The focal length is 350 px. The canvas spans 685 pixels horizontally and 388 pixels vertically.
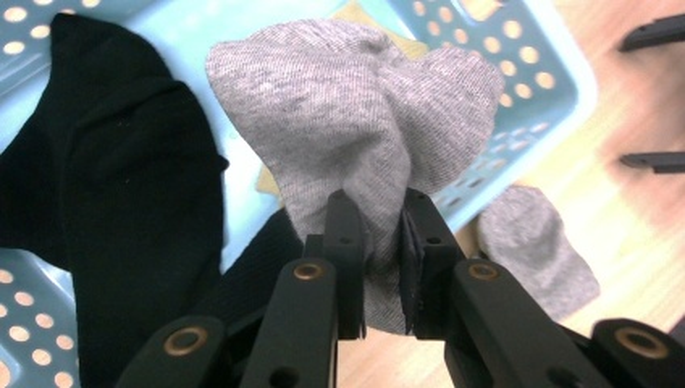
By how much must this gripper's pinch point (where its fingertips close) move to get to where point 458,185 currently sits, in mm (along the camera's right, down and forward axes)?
(50, -12, 67)

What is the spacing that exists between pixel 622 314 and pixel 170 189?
1.070 feet

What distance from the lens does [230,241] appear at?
21.3 centimetres

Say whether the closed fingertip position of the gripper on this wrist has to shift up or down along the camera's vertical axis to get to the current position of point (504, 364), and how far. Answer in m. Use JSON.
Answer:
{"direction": "down", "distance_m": 0.017}

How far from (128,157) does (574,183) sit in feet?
0.96

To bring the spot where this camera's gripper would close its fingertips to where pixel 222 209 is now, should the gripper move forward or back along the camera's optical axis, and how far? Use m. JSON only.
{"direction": "forward", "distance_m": 0.098}

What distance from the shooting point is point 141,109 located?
188 mm

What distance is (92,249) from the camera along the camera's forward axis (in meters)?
0.19

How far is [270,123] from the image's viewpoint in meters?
0.09

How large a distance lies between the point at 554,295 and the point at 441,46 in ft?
0.57

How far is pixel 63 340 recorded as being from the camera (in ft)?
0.59

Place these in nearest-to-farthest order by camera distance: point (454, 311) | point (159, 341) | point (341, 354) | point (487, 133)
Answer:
point (159, 341) < point (454, 311) < point (487, 133) < point (341, 354)

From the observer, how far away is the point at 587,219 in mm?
256

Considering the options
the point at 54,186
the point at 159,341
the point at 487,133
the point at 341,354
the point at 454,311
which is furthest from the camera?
the point at 341,354

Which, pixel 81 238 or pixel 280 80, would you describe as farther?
pixel 81 238

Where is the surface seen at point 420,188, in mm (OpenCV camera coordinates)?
(26, -2, 116)

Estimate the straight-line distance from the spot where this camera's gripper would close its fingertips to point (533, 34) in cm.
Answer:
12.8

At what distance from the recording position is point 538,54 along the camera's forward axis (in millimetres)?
170

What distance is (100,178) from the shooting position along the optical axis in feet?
0.62

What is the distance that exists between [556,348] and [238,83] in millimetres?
84

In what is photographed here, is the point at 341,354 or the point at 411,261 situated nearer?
the point at 411,261

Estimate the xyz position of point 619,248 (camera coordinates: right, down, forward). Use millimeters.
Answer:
(207, 40, 260)

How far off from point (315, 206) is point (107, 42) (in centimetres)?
17.0

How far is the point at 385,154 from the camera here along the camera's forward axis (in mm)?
91

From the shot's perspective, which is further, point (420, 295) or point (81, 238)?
point (81, 238)

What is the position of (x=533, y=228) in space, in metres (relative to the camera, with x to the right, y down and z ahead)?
(0.128, 0.023, 0.234)

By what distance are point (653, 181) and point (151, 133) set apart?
35.0cm
